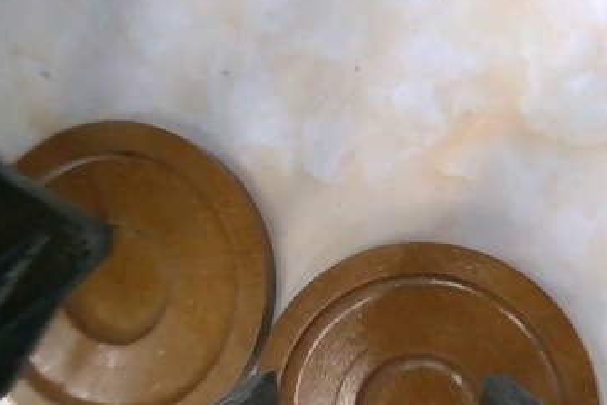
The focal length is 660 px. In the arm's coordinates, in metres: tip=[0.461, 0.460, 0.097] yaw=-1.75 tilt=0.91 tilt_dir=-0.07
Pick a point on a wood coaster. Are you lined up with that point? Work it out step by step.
Wood coaster: pixel (385, 347)
Spot straight below the gripper: (406, 359)
Gap right in the image ≈ -0.007 m
Gap up in the image ≈ 0.004 m
Image right, in the arm's axes = (cos(yaw), sin(yaw)) = (cos(-1.75), sin(-1.75)) = (-0.178, -0.984)
Image up, in the arm's axes = (-sin(yaw), cos(yaw)) = (0.984, -0.178)
Move = gap right × image right + gap up × image up = -0.007 × (-0.178, -0.984) + 0.004 × (0.984, -0.178) = (0.005, 0.006) m
Goal = tip + move = (0.461, 0.460) + (0.005, 0.006) = (0.466, 0.466) m
Length of the move = √(0.005² + 0.006²) = 0.008 m
Lined up (within 0.02 m)? 0.008 < 0.02, so yes
